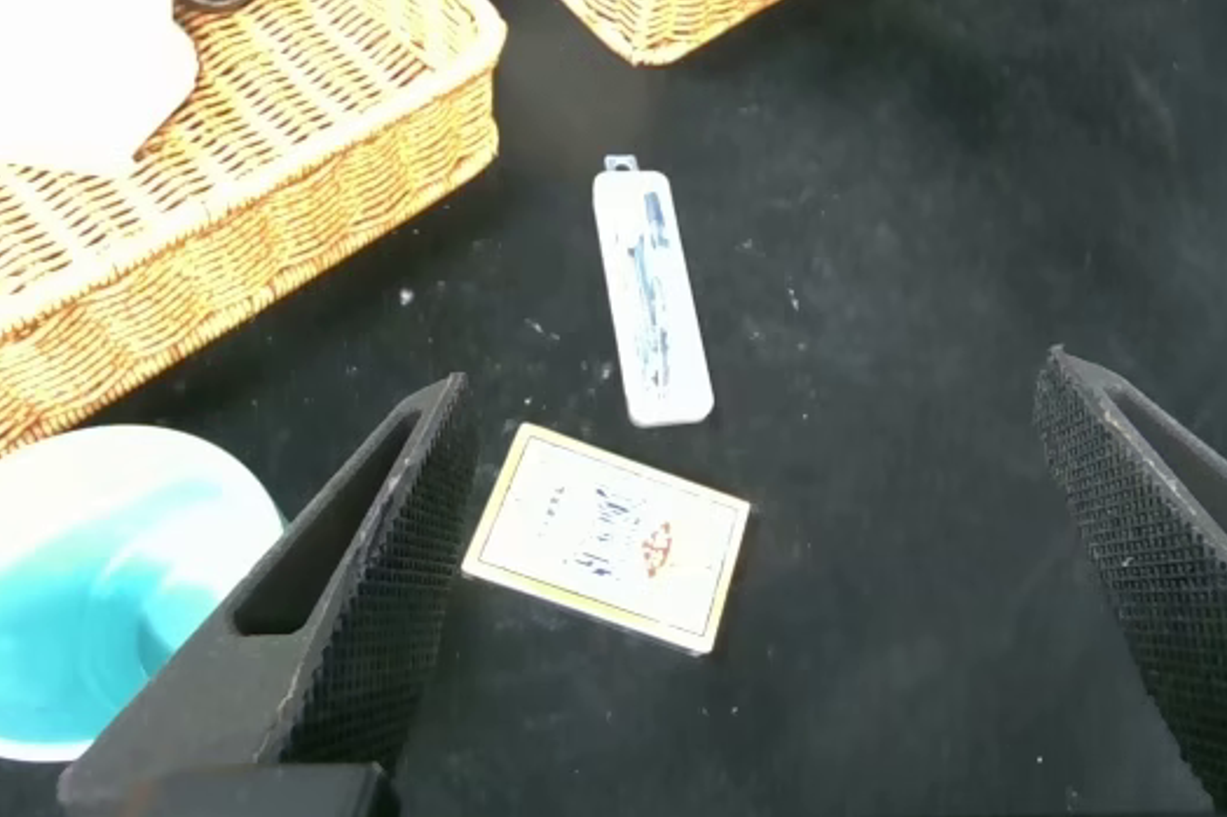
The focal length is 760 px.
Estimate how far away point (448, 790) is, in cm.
25.8
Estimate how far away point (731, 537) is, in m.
0.30
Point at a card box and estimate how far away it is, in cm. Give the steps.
Pixel: (609, 539)
Edges: (490, 496), (731, 580)
Size in pixels = sqrt((731 - 490)^2 + (580 - 496)^2) = 255 px
True size: about 9.7 cm
Distance from the camera = focal length * true size / size in pixels = 760 * 9.7 / 255 = 28.9 cm
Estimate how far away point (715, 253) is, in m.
0.37
